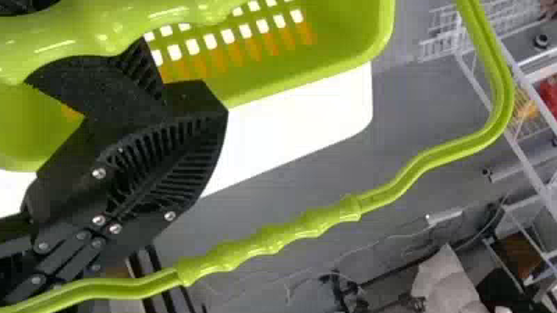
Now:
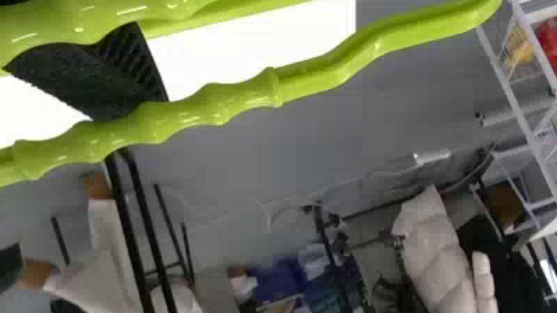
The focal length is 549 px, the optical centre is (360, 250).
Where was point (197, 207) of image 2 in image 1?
[216, 287]
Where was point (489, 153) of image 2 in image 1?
[499, 207]
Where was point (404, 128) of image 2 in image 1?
[414, 191]
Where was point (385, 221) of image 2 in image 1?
[403, 284]
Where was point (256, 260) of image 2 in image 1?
out of view
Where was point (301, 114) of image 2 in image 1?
[313, 188]
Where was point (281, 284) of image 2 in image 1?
out of view
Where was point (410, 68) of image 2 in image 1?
[415, 134]
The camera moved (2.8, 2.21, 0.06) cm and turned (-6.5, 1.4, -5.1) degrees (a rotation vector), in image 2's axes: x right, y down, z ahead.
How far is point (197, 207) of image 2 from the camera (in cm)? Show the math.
Same point in image 1: (216, 287)
Lens distortion: small
Corrected for the turn = (216, 287) rotated by (6.5, -1.4, 5.1) degrees = (202, 211)
Shift in x = 202 - 197 = 5 px, too small to triangulate
Depth ≈ 293.5 cm
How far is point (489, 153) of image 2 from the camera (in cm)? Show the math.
Same point in image 1: (499, 207)
Lens distortion: small
Corrected for the turn = (499, 207) rotated by (6.5, -1.4, 5.1) degrees = (493, 156)
Shift in x = 493 - 489 = 4 px, too small to triangulate
Depth ≈ 354.0 cm
